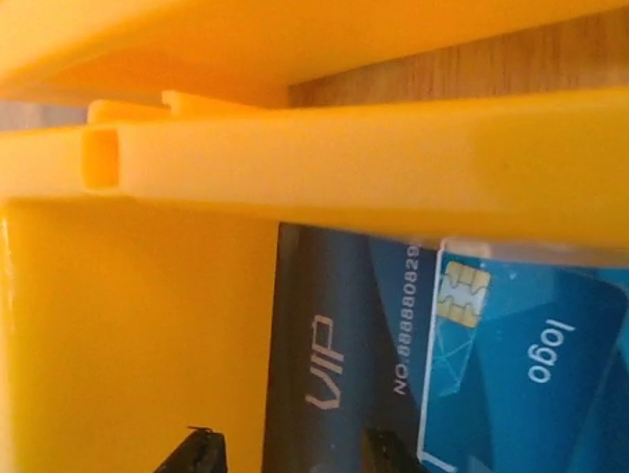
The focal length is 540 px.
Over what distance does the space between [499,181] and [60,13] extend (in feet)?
0.185

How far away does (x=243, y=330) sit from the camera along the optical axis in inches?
4.89

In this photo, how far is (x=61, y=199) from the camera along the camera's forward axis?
7.3 cm

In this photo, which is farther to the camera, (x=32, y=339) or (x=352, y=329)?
(x=352, y=329)

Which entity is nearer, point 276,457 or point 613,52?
point 613,52

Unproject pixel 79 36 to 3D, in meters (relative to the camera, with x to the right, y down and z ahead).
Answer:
(-0.028, -0.024, 0.065)

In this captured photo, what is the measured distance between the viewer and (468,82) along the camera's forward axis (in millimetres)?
117

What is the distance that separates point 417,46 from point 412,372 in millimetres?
65

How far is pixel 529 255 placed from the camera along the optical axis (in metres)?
0.096

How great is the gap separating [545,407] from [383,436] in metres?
0.030

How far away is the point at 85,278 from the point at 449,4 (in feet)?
0.242

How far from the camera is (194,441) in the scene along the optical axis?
0.084 m

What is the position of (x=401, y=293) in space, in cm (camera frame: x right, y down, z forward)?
(1.7, 1.2, 11.0)

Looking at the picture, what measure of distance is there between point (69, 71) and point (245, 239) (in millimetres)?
52

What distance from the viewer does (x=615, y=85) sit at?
0.103m

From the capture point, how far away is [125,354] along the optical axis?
0.100 m

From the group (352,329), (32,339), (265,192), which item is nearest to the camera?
(265,192)

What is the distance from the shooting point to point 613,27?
102mm

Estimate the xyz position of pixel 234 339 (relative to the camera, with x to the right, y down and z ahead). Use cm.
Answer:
(-1.8, 2.4, 12.2)

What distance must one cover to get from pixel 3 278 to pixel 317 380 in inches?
2.73

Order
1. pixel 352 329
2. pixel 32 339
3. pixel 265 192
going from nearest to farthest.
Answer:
pixel 265 192, pixel 32 339, pixel 352 329

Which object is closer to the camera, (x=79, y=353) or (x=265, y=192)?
(x=265, y=192)

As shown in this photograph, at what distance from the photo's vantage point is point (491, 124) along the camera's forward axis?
0.042 metres
